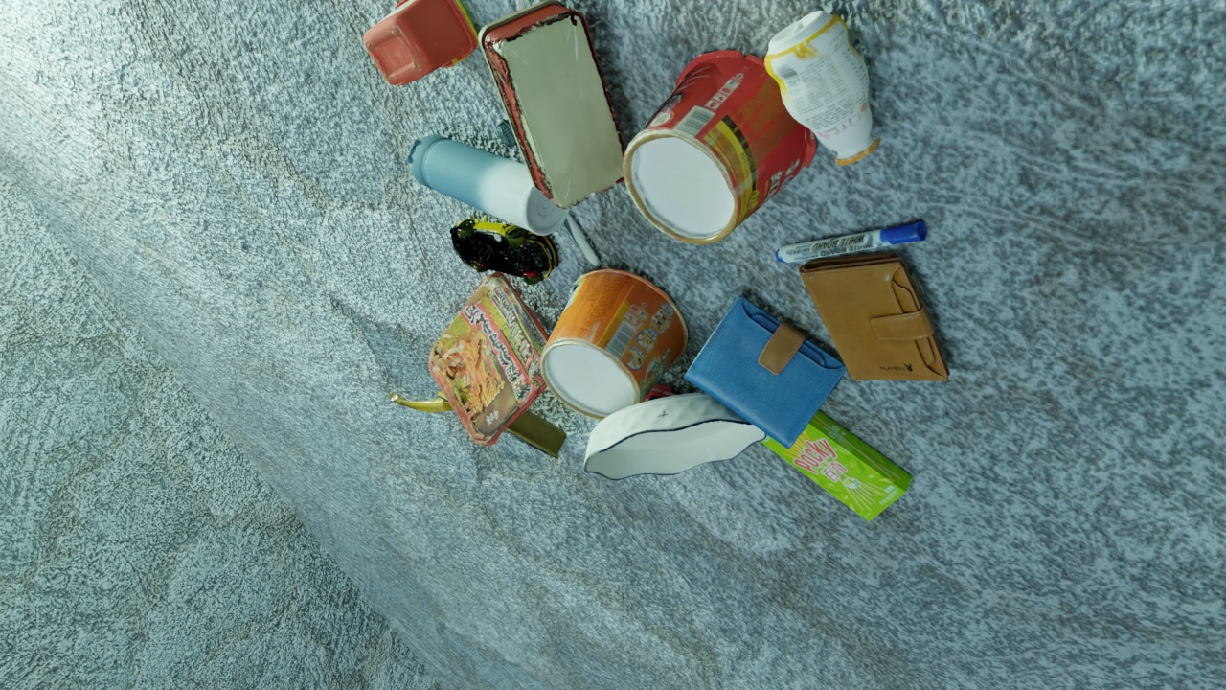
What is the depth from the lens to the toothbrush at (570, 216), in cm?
96.5
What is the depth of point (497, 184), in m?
0.924
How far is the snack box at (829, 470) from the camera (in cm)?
96.7
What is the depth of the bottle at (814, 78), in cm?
65.4
